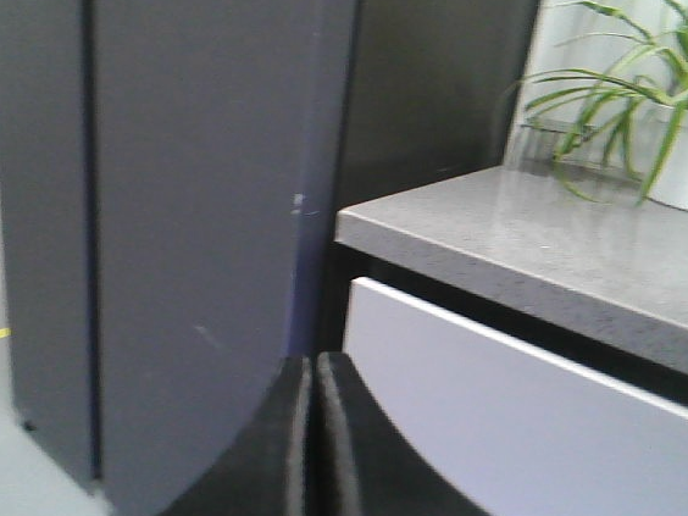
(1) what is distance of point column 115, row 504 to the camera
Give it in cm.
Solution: Depth: 121.9 cm.
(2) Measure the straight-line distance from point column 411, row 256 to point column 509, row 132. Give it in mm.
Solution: I get 611 mm.
